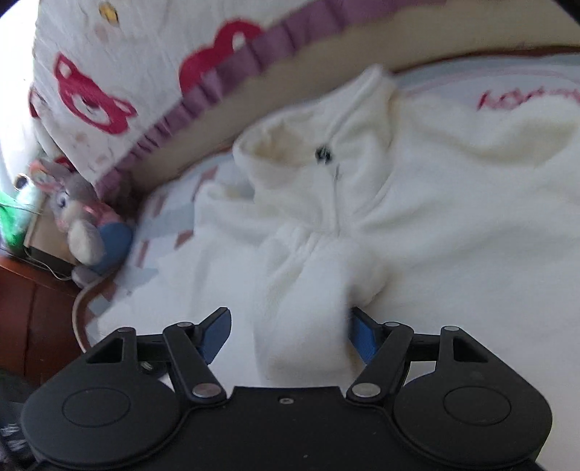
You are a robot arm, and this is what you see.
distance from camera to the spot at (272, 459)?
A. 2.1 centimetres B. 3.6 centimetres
B.
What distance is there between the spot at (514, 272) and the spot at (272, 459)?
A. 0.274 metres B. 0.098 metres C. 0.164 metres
C.
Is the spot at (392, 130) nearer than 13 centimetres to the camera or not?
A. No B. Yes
A.
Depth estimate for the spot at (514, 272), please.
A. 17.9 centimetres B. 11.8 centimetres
B.
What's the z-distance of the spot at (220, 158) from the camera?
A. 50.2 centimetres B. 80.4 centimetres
A.
